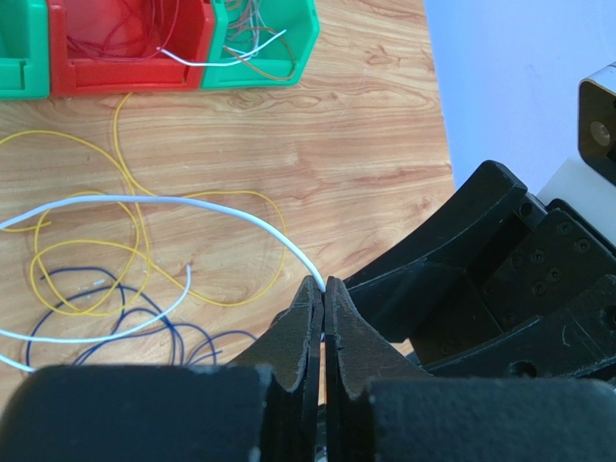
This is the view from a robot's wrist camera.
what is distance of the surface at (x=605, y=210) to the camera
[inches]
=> The camera is 6.0 in from the surface at (x=605, y=210).
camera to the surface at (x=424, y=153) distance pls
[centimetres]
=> 67.3 cm or so.
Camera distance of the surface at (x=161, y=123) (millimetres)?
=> It's 394 mm away.
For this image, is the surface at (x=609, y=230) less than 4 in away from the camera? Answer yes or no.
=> no
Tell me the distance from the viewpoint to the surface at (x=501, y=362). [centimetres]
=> I'd estimate 14.1 cm.
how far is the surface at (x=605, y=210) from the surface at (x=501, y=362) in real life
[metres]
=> Close to 0.070 m.
